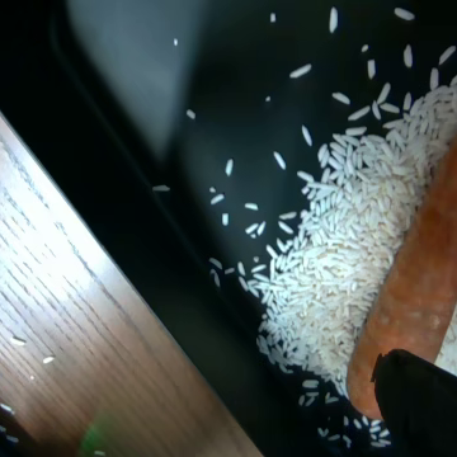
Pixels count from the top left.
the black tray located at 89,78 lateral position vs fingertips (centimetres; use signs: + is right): -3.1
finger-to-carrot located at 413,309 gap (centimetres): 9.7
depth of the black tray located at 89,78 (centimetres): 14.5
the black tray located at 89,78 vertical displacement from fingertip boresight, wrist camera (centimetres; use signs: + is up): 5.6
